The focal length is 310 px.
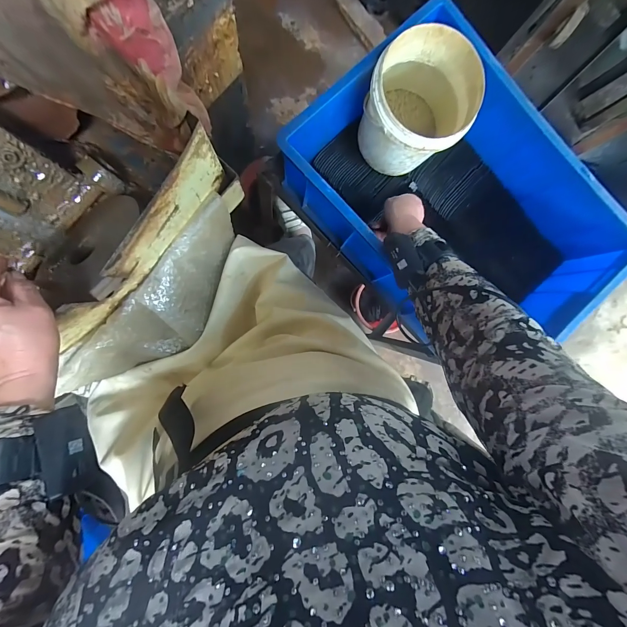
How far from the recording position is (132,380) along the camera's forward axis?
588 millimetres

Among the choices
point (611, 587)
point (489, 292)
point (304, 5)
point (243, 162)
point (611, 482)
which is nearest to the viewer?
point (611, 587)

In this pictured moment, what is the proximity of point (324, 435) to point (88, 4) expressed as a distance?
452 mm

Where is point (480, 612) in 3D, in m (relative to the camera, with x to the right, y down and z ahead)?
(0.062, 0.110, 0.113)

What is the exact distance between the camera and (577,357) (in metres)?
1.410

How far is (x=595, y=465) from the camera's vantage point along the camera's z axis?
0.138 meters

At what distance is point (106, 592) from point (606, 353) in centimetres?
194.5

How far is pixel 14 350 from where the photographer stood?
28.9 cm

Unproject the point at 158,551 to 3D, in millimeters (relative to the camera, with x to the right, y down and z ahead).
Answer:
(-78, 120, 155)

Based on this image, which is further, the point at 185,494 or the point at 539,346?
the point at 539,346

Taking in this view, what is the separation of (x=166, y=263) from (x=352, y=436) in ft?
1.278

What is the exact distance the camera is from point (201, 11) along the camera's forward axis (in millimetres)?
499

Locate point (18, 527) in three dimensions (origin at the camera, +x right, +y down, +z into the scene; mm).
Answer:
(-231, 167, 239)

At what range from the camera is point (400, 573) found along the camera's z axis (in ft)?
0.414

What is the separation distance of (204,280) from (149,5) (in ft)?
1.088

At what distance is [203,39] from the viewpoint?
1.725ft

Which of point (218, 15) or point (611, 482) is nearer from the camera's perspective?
point (611, 482)

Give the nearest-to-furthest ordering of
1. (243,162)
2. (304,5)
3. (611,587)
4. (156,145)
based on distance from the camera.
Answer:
(611,587), (156,145), (243,162), (304,5)

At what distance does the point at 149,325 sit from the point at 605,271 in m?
0.750

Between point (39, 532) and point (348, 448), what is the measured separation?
0.889 ft

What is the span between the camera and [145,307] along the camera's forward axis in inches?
18.09

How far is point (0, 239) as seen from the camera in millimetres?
425
